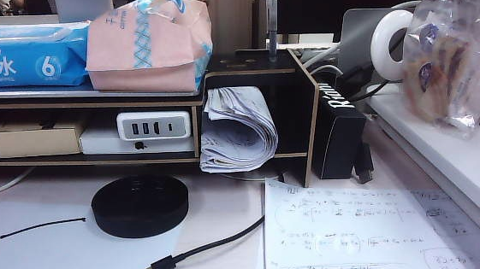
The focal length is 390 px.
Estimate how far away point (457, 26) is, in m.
0.429
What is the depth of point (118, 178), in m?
0.481
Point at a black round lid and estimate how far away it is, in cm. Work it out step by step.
Pixel: (139, 205)
Edges: (91, 206), (187, 206)
Apparent span = 187 - 91 = 96 px
Physical span ≈ 9.7 cm
Distance = focal length × physical span / apparent span = 390 × 9.7 / 96 = 39.4 cm
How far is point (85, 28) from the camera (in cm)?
44.8
